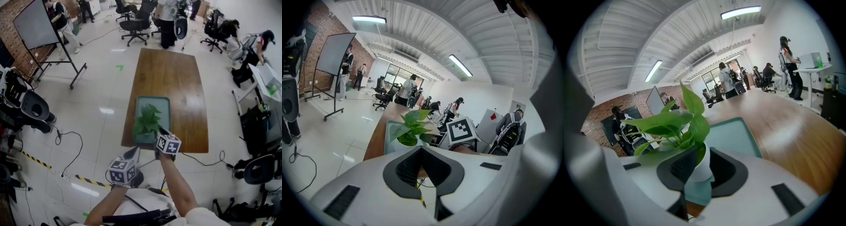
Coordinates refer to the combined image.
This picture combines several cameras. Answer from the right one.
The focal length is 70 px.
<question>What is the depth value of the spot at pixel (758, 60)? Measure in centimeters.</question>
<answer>286.5</answer>
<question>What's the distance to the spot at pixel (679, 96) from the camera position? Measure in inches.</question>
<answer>176.7</answer>
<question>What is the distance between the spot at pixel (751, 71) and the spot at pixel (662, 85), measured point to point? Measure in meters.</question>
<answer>6.613</answer>
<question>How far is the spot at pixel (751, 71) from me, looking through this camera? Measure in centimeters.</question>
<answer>426.2</answer>
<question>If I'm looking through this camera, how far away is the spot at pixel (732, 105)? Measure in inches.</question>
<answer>22.5</answer>
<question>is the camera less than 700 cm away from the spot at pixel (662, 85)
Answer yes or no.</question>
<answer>Yes.</answer>
